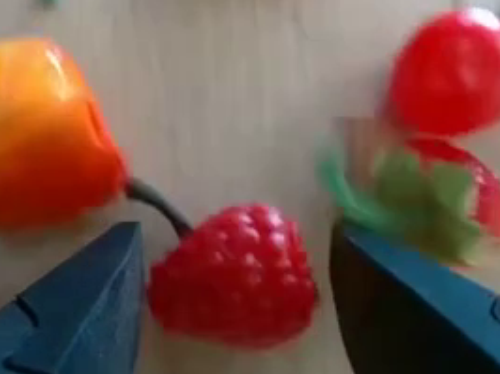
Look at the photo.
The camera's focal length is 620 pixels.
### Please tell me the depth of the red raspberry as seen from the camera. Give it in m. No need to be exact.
0.10

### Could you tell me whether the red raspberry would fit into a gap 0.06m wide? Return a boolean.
True

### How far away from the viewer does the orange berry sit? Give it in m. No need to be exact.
0.09

